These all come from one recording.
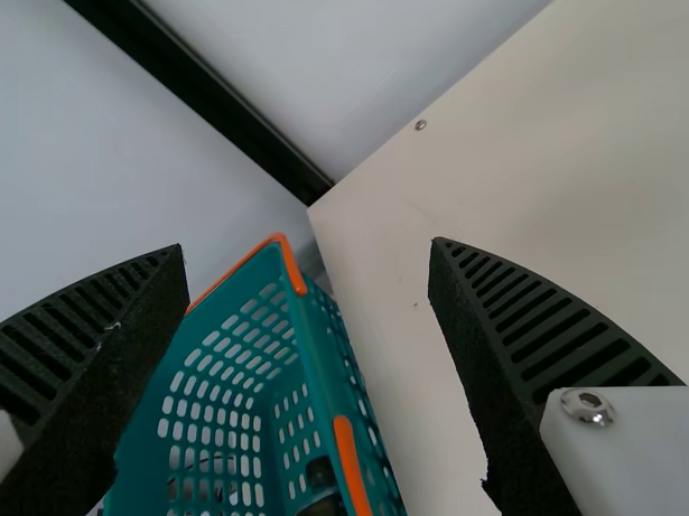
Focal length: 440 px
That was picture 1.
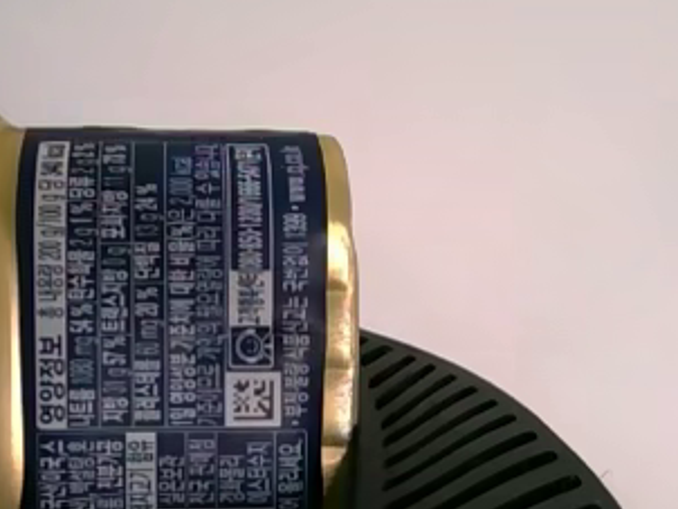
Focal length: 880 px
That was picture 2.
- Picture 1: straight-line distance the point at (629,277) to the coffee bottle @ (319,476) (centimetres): 34.1
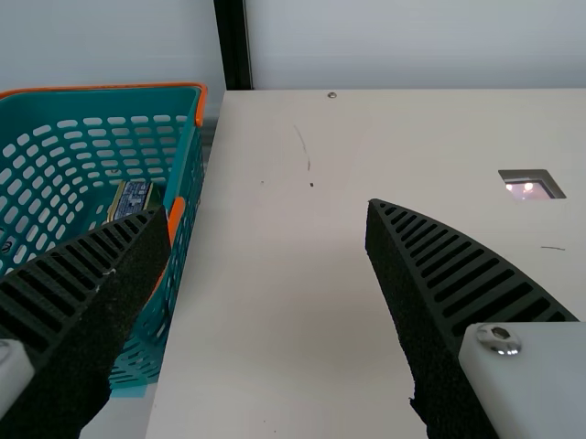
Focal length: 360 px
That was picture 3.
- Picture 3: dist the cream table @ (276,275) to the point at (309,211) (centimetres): 8.6
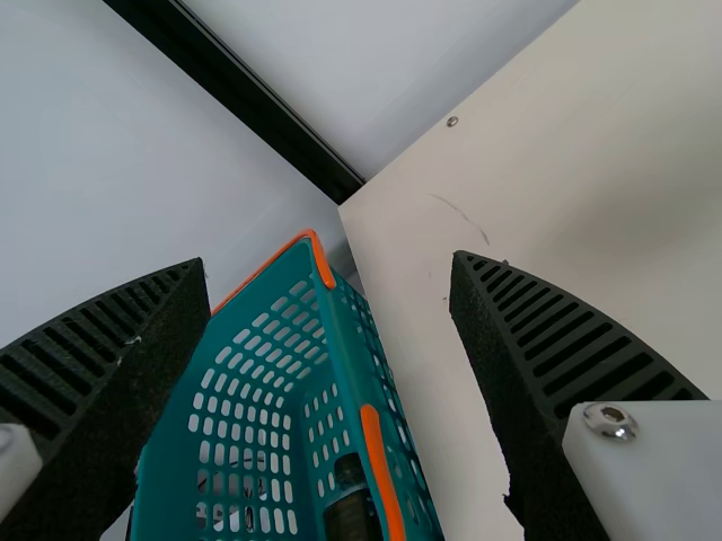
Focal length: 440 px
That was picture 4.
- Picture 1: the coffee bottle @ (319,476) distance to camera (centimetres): 44.8
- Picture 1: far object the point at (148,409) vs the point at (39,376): point at (148,409)
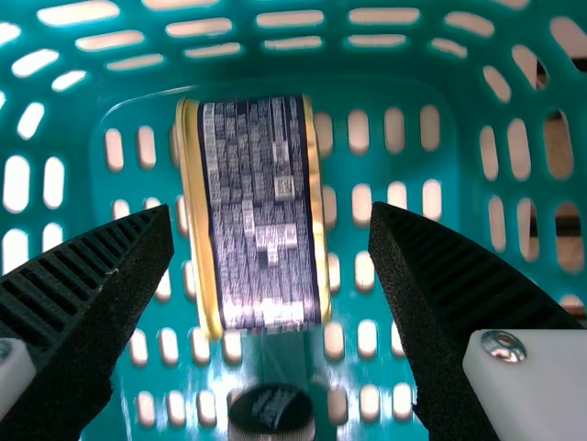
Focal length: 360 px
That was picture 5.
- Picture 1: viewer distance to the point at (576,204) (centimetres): 32.1
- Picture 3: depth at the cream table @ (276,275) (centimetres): 33.3
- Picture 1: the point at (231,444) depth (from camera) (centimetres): 52.7
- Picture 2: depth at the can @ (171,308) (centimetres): 10.1
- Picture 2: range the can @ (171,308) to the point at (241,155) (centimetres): 2.0
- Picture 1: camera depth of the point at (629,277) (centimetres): 27.7
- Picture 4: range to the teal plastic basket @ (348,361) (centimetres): 31.4
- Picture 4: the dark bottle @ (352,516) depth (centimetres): 40.5
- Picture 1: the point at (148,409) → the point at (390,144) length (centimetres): 39.8
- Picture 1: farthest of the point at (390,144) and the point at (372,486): point at (390,144)
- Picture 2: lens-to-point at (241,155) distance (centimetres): 10.5
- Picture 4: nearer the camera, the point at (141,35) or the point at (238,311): point at (141,35)
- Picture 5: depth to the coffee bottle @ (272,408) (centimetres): 15.7
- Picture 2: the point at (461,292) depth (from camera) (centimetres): 63.7
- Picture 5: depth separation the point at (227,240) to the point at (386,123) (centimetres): 4.4
